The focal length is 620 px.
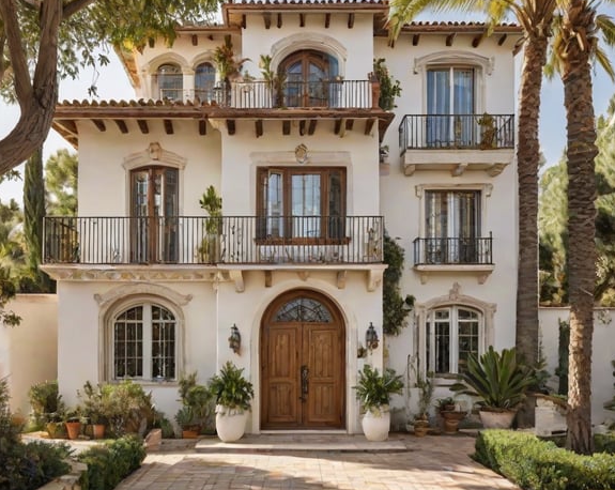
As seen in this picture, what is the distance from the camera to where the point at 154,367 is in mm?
14720

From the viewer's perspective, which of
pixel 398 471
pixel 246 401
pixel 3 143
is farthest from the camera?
pixel 246 401

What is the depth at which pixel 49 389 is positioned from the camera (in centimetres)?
1421

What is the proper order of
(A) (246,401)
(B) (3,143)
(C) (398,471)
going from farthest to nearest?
(A) (246,401) → (C) (398,471) → (B) (3,143)

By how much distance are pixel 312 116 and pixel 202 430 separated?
7.42m

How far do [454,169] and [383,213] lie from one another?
2012mm

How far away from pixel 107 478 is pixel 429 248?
905cm

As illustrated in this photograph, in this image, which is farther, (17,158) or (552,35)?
(552,35)

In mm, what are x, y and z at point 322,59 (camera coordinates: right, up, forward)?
(362, 4485, 14948)

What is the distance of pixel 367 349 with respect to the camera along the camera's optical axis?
45.5 feet

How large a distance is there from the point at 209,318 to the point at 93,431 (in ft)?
11.4

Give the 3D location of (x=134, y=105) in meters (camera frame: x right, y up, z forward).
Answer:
(-3.90, 3.14, 13.91)

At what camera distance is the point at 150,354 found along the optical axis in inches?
579

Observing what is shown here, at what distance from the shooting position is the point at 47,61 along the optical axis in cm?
861

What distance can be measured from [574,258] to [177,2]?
762cm

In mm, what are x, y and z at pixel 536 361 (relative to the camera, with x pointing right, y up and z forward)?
(5283, -2678, 14343)

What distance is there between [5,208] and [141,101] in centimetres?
1380

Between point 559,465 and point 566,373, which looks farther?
point 566,373

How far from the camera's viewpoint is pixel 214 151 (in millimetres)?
14905

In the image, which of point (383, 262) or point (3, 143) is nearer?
point (3, 143)

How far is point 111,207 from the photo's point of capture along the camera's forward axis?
14.8m

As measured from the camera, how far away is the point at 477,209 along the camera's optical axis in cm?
1546

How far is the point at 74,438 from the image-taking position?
1321 cm
